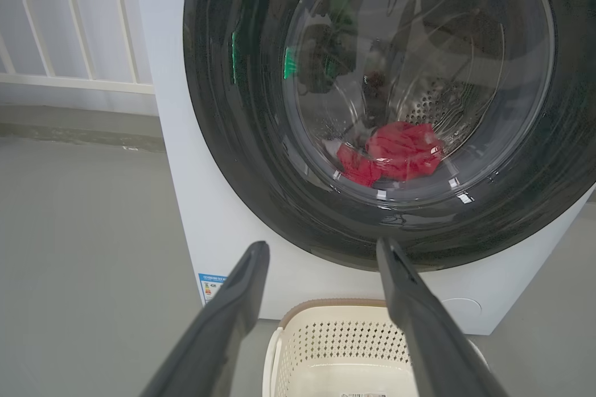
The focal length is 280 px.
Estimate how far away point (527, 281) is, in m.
0.463
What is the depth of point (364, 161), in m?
0.427
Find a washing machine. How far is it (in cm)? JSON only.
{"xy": [416, 121], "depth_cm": 41.0}
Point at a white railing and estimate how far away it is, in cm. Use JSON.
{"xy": [49, 80], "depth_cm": 102.8}
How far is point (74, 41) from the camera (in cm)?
96.5
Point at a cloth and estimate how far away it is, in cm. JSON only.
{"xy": [403, 147], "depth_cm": 43.0}
